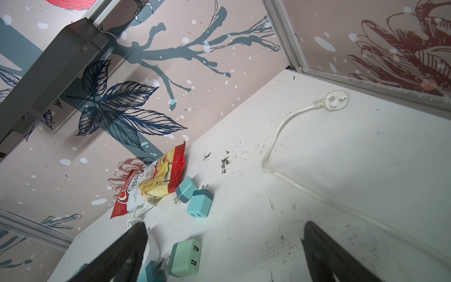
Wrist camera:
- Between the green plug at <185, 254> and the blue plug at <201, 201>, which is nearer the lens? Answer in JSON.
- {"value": "green plug"}
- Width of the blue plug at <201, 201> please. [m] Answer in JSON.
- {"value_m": 0.043}
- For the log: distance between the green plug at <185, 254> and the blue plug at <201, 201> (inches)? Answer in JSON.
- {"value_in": 3.2}
